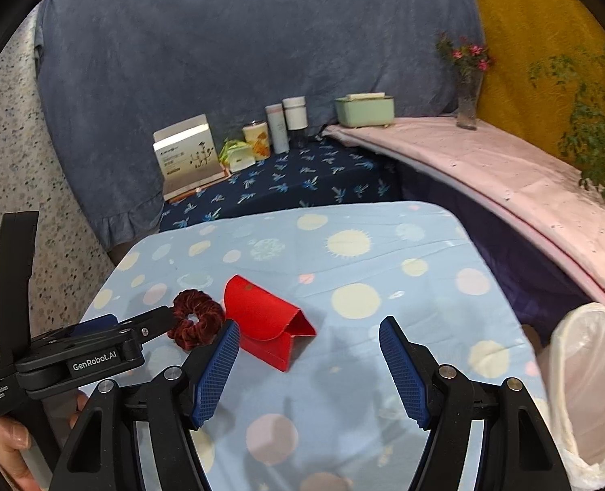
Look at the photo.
How far off is the spot at pixel (403, 57) from whoever took this picture? Use millimeters. No need to be exact. Number only. -> 766
How much is the distance from the spot at pixel (187, 315) to the spot at pixel (510, 277)? Use millimeters. No need to be exact. Number only. -> 706
The spot at pixel (155, 150) closer than the spot at pixel (175, 378)? Answer yes or no. -> No
hey which is further back, the spot at pixel (187, 315) or the spot at pixel (251, 410) -> spot at pixel (187, 315)
How do the spot at pixel (510, 277) and the spot at pixel (369, 124) compare, which is closer to the camera? -> spot at pixel (510, 277)
